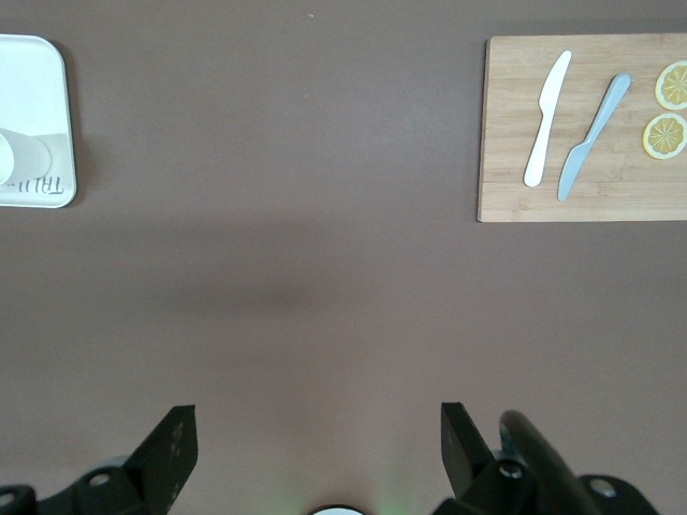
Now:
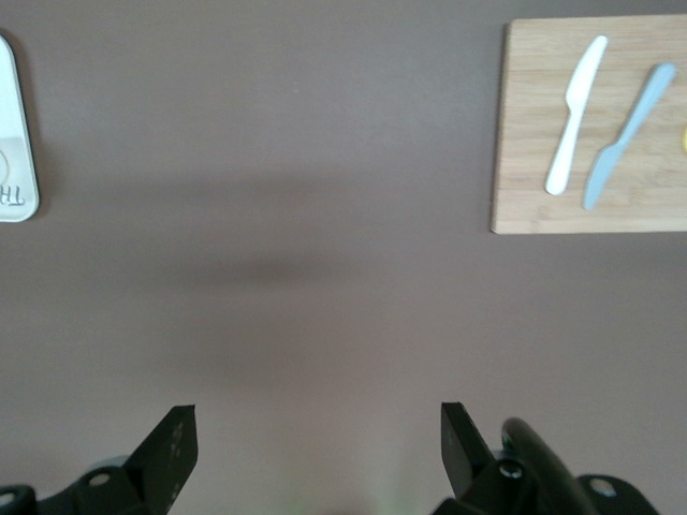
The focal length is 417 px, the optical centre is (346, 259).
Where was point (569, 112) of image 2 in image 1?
[542, 114]
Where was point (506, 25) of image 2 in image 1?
[486, 41]
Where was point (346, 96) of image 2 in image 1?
[349, 100]
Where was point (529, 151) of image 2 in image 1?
[509, 149]
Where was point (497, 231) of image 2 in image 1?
[482, 219]
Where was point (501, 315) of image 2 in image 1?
[488, 298]
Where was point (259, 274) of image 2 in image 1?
[269, 257]
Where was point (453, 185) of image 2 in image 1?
[443, 178]
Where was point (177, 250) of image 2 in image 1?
[197, 235]
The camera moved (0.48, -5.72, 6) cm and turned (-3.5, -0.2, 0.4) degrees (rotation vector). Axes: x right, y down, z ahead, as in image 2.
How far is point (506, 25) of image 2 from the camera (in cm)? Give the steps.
Same point in image 1: (486, 41)
Lens distortion: small
Without the rotation = (486, 41) rotated by (3.5, 0.2, -0.4) degrees = (491, 6)
Parallax in y = 6 - 25 = -19 px
Pixels from centre = 6 - 259 = -253 px
Depth = (focal length * move down - pixels from centre * move ahead) / parallax = (417 * (-5.72) - (-253) * 6) / (-19) = (-2385.24 - (-1518)) / (-19) = -867.24 / (-19) = 45.6 cm
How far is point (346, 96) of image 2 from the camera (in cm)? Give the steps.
Same point in image 1: (349, 100)
Lens distortion: small
Without the rotation = (349, 100) rotated by (3.5, 0.2, -0.4) degrees = (349, 70)
Parallax in y = 70 - 96 = -26 px
Pixels from centre = 70 - 259 = -189 px
Depth = (focal length * move down - pixels from centre * move ahead) / parallax = (417 * (-5.72) - (-189) * 6) / (-26) = (-2385.24 - (-1134)) / (-26) = -1251.24 / (-26) = 48.1 cm
